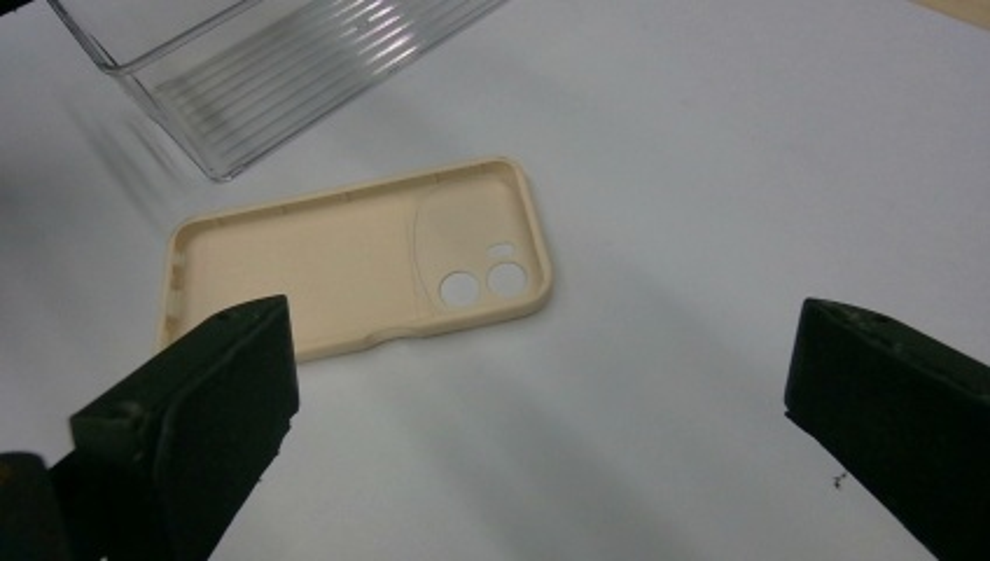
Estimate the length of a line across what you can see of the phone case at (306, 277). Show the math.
Physical size ≈ 17.2 cm
Edges: (165, 306), (540, 230)
Apparent size = sqrt((540 - 165)^2 + (306 - 230)^2) = 383 px
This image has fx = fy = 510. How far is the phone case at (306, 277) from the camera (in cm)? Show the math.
Distance = focal length * physical size / apparent size = 510 * 17.2 / 383 = 22.9 cm
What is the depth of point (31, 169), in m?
0.276
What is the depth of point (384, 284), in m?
0.226
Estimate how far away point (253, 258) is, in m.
0.237
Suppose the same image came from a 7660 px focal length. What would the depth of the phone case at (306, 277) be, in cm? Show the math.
Distance = focal length * physical size / apparent size = 7660 * 17.2 / 383 = 344.0 cm
